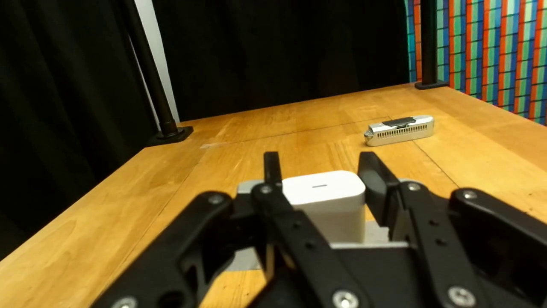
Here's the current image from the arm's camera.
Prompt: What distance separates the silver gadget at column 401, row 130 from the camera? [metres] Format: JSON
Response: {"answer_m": 0.41}

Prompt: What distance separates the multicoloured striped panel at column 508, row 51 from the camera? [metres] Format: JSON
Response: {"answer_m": 0.82}

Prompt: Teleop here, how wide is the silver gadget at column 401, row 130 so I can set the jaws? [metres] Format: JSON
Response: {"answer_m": 0.03}

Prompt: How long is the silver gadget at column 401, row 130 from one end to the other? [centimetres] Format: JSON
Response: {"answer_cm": 9}

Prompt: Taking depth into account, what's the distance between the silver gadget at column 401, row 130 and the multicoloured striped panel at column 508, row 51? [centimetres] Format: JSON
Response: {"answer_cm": 65}

